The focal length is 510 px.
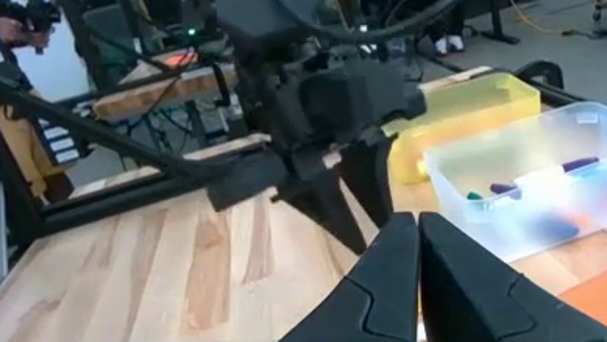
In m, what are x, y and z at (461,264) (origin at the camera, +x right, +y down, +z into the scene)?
(0.025, 0.015, 0.077)

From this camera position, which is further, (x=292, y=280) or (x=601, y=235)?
(x=292, y=280)

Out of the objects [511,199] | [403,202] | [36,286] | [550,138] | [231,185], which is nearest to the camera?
[231,185]

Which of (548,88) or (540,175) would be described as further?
(548,88)

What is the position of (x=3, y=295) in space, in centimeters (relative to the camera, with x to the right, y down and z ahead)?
(-32.8, 13.8, 61.8)

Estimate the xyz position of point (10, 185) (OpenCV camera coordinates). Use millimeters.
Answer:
(-380, 18, 725)

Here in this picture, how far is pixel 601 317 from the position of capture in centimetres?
25.8

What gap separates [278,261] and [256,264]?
0.075ft

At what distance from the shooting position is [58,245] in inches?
27.94

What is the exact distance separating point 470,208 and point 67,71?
2.210 m

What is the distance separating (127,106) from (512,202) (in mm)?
1570

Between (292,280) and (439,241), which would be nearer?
(439,241)

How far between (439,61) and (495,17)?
2.782 ft

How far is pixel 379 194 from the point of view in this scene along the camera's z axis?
0.385 m

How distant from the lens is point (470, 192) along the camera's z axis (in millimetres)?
510

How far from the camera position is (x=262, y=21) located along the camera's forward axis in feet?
0.929

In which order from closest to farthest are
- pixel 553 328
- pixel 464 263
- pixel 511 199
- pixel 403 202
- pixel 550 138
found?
pixel 553 328, pixel 464 263, pixel 511 199, pixel 550 138, pixel 403 202

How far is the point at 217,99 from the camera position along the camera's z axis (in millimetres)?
1752

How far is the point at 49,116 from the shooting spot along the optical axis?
702 mm

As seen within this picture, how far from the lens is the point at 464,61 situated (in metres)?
3.904

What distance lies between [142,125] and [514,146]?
1.533m

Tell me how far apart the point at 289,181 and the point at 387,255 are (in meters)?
0.259

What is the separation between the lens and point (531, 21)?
450.5 centimetres
